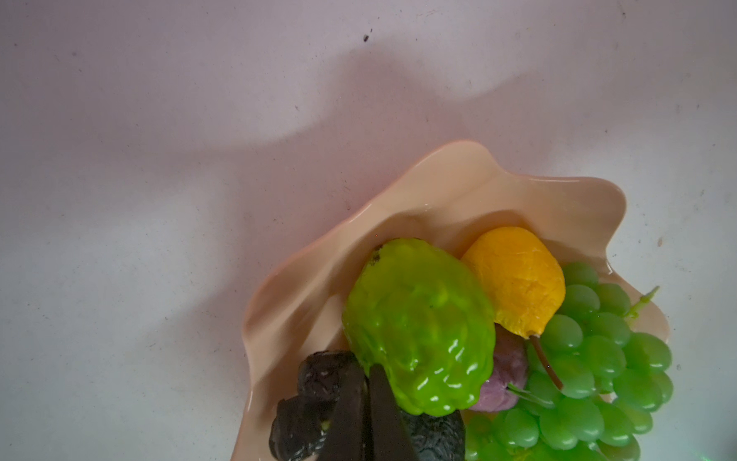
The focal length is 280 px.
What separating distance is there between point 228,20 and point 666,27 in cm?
33.0

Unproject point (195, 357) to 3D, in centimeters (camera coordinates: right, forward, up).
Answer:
(-10.3, 16.6, -7.0)

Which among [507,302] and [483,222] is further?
[483,222]

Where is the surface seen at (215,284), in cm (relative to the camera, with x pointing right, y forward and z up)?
(-8.9, 16.2, -2.9)

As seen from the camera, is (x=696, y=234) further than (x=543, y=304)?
Yes

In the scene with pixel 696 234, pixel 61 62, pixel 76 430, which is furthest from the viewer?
pixel 696 234

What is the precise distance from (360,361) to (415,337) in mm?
32

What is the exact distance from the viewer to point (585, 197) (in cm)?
14.9

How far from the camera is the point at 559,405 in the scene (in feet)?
0.500

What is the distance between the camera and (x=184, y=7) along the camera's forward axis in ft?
0.459

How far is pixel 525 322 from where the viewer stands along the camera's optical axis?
0.135 metres

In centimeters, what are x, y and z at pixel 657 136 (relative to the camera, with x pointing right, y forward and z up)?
(24.7, 23.9, 7.5)

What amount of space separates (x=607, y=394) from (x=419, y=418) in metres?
0.099

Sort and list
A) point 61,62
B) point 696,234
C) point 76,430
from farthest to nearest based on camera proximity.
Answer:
1. point 696,234
2. point 76,430
3. point 61,62

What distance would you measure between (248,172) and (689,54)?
366 mm

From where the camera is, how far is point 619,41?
215 mm

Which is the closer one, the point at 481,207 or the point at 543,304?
the point at 543,304

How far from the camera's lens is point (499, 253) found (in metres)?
0.151

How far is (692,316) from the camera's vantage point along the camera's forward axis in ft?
0.949

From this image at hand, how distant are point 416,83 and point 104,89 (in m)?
0.169

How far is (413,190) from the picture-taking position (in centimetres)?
12.9

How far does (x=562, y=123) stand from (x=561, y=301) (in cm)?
13.5

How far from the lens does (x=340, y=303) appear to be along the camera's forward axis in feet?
0.479
